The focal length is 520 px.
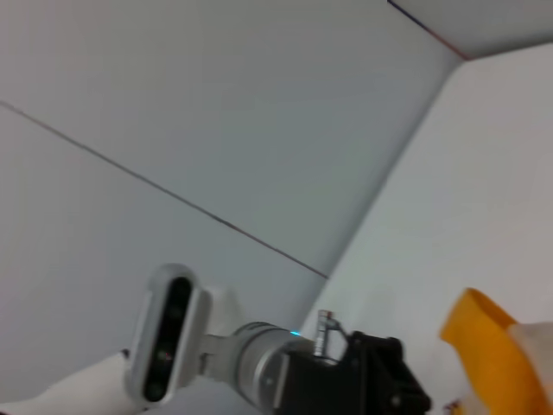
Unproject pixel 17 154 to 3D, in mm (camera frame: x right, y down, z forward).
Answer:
(-354, -73, 708)

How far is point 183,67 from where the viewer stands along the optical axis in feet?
2.44

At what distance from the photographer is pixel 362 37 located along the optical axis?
31.50 inches

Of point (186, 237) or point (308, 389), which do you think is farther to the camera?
point (186, 237)

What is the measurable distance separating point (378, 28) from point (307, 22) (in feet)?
0.37

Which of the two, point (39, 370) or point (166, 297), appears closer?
point (166, 297)

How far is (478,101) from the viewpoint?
0.72m

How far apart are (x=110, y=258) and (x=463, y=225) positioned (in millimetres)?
484

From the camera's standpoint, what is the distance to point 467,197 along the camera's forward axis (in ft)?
2.03

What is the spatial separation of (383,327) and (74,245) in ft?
1.44

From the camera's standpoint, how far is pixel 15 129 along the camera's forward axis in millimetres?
702

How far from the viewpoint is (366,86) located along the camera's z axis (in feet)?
2.67

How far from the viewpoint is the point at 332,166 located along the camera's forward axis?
0.82 m

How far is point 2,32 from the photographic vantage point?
68.1 cm

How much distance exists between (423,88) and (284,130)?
23.7 cm

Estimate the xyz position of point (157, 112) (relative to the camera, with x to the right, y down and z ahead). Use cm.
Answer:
(-17.7, -13.6, 74.4)

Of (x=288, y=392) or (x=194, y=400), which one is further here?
(x=194, y=400)
